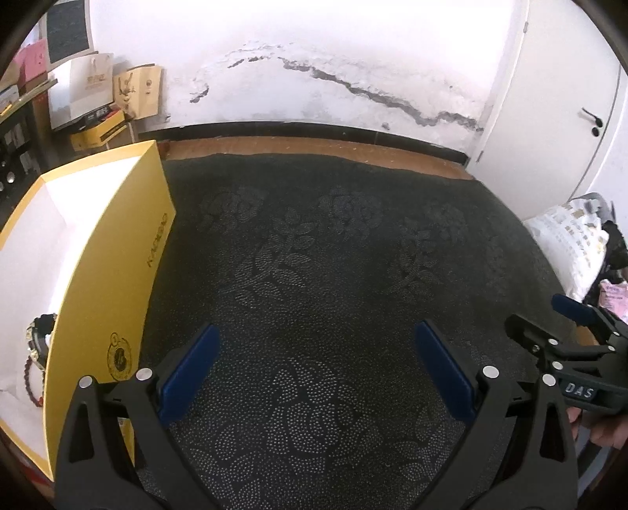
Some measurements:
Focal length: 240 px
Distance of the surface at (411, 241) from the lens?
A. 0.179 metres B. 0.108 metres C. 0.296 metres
C. 0.296 metres
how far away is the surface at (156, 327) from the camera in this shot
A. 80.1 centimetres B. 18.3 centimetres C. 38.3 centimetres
B. 18.3 centimetres
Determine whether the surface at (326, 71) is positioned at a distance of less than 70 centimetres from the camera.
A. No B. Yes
A. No
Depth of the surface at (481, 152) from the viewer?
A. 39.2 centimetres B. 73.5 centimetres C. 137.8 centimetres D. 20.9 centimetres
C. 137.8 centimetres
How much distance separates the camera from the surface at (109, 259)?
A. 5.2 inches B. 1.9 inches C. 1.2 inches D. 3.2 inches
A. 5.2 inches
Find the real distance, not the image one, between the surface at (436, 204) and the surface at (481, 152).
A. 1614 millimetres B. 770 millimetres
A. 1614 millimetres
